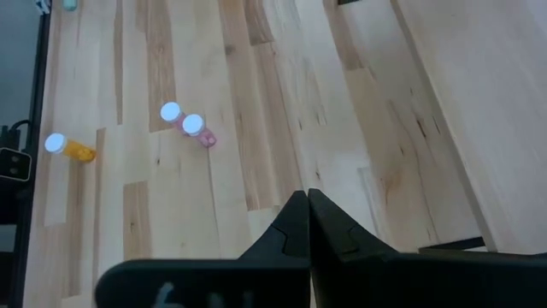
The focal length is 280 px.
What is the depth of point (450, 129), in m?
0.226
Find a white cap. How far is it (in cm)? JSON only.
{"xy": [55, 141], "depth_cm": 36.5}
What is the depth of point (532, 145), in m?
0.214
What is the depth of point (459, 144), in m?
0.221
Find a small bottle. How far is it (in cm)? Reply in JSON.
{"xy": [194, 127], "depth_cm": 34.9}
